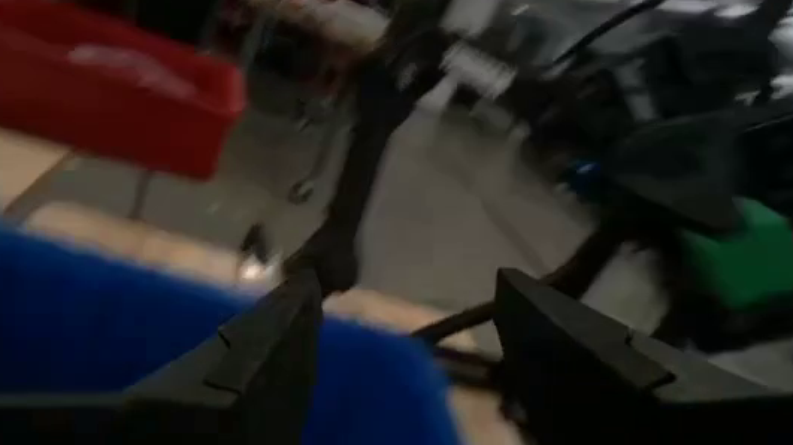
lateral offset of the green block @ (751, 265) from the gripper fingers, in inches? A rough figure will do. 8 right
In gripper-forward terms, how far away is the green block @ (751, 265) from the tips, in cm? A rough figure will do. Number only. 13
